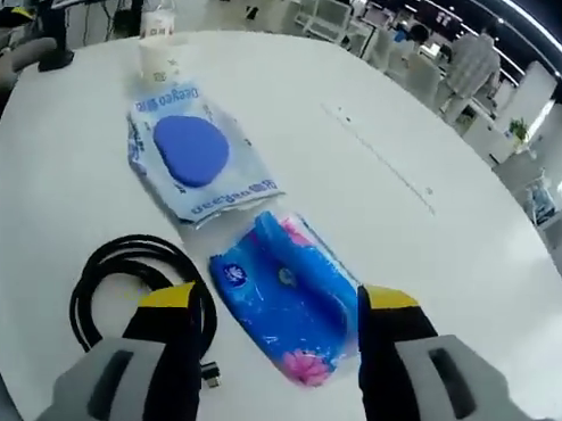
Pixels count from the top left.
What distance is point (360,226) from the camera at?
263 millimeters.

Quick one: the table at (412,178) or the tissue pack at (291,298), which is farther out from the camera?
The table.

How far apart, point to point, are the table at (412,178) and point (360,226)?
183 millimeters.

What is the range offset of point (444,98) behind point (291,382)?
1487 millimeters.

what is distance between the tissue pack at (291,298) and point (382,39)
2772 millimeters.

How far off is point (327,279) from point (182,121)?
235 millimeters.

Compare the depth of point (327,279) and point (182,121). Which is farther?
Point (182,121).

